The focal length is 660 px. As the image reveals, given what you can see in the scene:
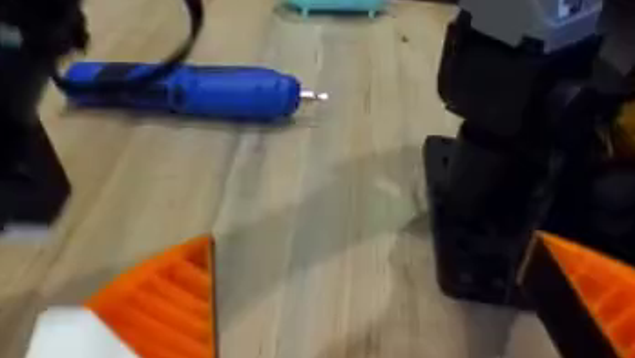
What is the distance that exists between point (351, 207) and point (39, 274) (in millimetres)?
230

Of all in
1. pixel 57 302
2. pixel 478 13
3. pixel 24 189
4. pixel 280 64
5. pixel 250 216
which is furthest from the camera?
pixel 280 64

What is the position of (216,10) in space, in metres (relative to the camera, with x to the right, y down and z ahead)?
(-0.125, -0.206, 0.821)

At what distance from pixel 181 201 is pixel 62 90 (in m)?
0.165

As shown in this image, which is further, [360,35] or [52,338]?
[360,35]

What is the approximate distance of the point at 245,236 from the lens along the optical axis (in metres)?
0.454

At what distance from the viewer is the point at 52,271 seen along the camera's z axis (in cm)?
39.4

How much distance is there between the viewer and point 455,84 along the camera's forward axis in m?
0.439

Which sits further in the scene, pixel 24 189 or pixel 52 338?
pixel 24 189

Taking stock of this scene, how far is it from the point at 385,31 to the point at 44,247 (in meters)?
0.531

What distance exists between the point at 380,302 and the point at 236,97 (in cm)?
23.2

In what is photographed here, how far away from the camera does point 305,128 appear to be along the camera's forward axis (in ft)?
1.954

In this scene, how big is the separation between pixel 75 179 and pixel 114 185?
30 mm

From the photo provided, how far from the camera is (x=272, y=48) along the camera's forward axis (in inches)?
29.25

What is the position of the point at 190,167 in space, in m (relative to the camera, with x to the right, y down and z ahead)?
(-0.100, -0.010, 0.517)

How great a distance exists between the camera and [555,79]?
0.416m

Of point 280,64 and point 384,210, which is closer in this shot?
point 384,210

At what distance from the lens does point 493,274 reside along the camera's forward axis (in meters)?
0.444

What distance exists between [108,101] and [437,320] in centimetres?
33.1

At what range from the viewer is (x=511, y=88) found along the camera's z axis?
16.30 inches

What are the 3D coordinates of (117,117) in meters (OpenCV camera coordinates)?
(-0.174, -0.054, 0.567)

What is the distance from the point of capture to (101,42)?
69.3 cm

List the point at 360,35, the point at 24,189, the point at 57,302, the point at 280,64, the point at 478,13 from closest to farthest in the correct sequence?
the point at 24,189 → the point at 57,302 → the point at 478,13 → the point at 280,64 → the point at 360,35
